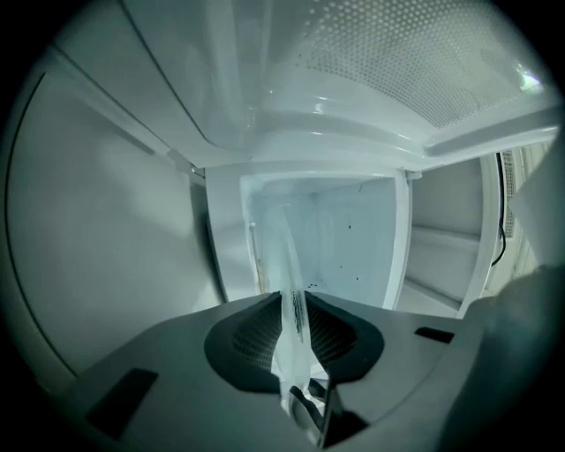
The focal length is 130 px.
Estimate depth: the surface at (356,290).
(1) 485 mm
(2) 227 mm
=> (2) 227 mm
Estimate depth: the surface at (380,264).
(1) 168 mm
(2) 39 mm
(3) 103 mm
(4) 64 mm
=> (1) 168 mm
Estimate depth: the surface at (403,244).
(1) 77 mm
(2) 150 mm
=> (2) 150 mm
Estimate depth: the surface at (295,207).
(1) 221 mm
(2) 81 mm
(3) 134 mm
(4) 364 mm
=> (4) 364 mm
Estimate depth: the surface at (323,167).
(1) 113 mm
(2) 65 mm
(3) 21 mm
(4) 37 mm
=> (1) 113 mm
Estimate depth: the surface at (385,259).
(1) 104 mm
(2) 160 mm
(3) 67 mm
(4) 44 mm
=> (2) 160 mm
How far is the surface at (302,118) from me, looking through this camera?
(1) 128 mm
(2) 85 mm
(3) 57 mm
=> (3) 57 mm
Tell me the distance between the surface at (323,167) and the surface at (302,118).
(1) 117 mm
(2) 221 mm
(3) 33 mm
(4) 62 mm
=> (4) 62 mm
